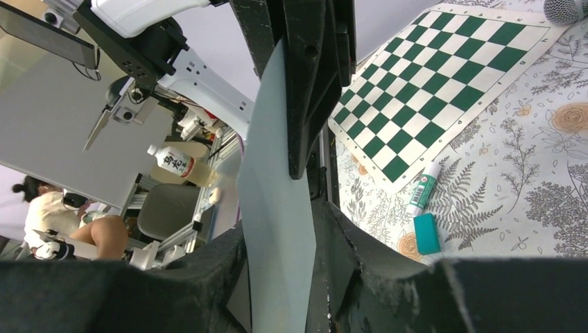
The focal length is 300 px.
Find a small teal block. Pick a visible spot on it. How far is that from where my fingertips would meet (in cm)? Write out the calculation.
Where the fingertips would meet: at (295, 206), depth ≈ 14.9 cm
Small teal block: at (425, 225), depth ≈ 39.0 cm
Ahead = object depth - fingertip depth = 39.0 - 14.9 = 24.1 cm
Right of the fingertips ≈ 16.9 cm
Down from the fingertips ≈ 5.5 cm
Straight-line distance = √(ahead² + right² + down²) = √(24.1² + 16.9² + 5.5²) = 29.9 cm
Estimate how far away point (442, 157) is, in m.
0.434
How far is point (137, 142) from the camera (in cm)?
238.1
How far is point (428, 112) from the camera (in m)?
0.491
